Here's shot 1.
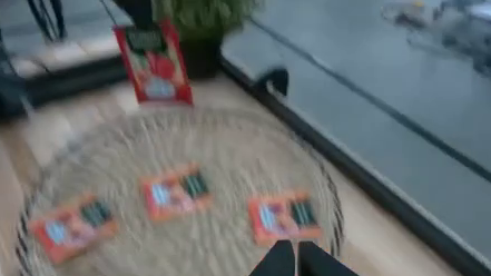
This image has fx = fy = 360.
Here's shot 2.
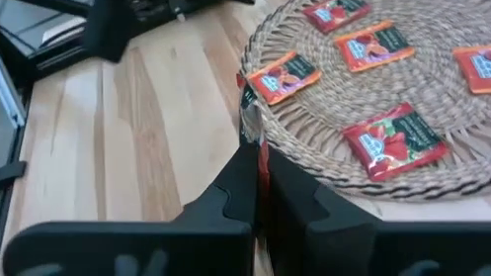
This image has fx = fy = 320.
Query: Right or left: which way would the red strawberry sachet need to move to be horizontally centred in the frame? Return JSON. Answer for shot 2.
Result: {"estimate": "left"}
